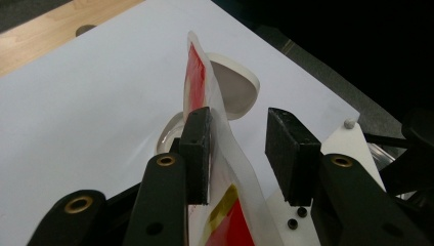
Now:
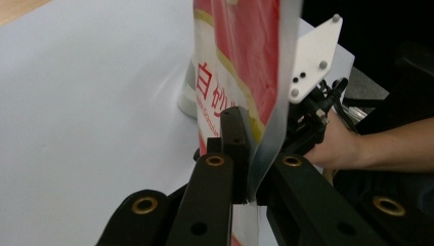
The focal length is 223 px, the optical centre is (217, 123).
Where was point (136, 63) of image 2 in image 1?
[117, 120]
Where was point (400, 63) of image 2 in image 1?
[407, 133]
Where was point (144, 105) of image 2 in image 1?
[117, 168]
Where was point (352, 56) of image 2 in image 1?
[357, 113]
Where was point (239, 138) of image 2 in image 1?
on the gripper
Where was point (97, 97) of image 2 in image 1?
[70, 159]
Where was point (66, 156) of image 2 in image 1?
[25, 225]
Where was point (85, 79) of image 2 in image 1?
[62, 138]
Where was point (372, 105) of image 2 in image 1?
[390, 143]
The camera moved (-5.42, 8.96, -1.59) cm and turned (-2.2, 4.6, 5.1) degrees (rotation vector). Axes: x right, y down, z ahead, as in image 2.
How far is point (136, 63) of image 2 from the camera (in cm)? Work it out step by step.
Match in image 1: (117, 120)
Lens distortion: small
Without the rotation = (117, 120) rotated by (2.2, -4.6, -5.1) degrees = (94, 121)
Disparity in y = 121 - 63 = 58 px
Pixels from centre = 121 - 123 = -2 px
Depth = (focal length * move down - pixels from centre * move ahead) / disparity = (223 * 8.96 - (-2) * (-1.59)) / 58 = (1998.08 - 3.18) / 58 = 1994.9 / 58 = 34.4 cm
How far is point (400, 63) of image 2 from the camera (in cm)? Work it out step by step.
Match in image 1: (407, 133)
Lens distortion: small
Without the rotation = (407, 133) rotated by (2.2, -4.6, -5.1) degrees = (378, 109)
Disparity in y = 109 - 63 = 46 px
Pixels from centre = 109 - 123 = -14 px
Depth = (focal length * move down - pixels from centre * move ahead) / disparity = (223 * 8.96 - (-14) * (-1.59)) / 46 = (1998.08 - 22.26) / 46 = 1975.82 / 46 = 43.0 cm
